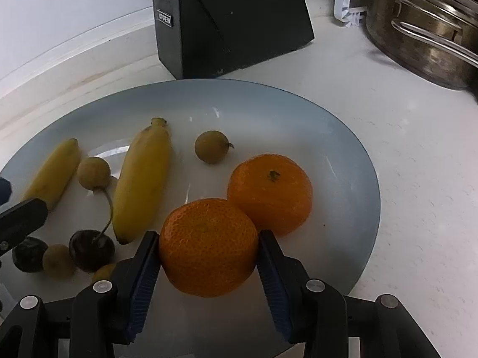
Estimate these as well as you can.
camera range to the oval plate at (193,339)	11.5 centimeters
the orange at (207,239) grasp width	4.1 centimeters
